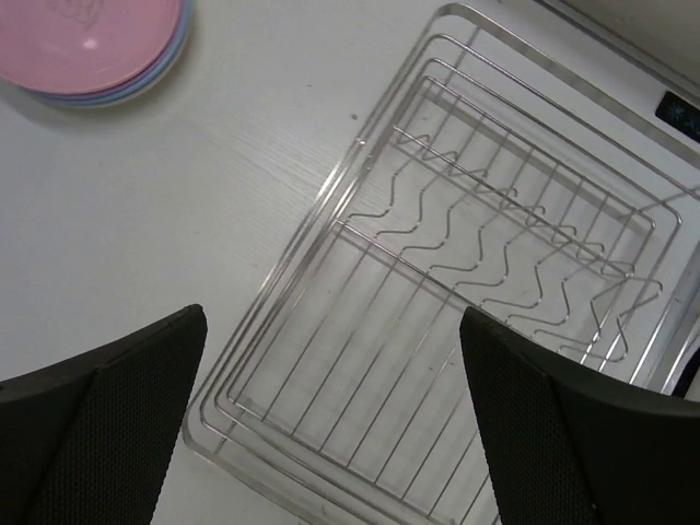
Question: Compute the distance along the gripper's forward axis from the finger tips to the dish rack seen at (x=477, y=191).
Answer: Approx. 25.7 cm.

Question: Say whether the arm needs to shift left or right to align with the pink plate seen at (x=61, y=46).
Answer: Left.

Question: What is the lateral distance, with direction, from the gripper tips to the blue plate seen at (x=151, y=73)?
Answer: 18.2 cm left.

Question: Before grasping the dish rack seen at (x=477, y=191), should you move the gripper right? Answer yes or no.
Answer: Yes.

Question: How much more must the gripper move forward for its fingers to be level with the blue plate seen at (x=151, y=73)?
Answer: Approx. 31.0 cm.

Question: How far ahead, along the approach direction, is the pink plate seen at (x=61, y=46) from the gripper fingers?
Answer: Approx. 33.5 cm.

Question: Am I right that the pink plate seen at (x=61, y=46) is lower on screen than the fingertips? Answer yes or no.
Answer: No.

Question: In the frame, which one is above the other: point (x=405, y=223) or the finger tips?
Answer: Point (x=405, y=223).

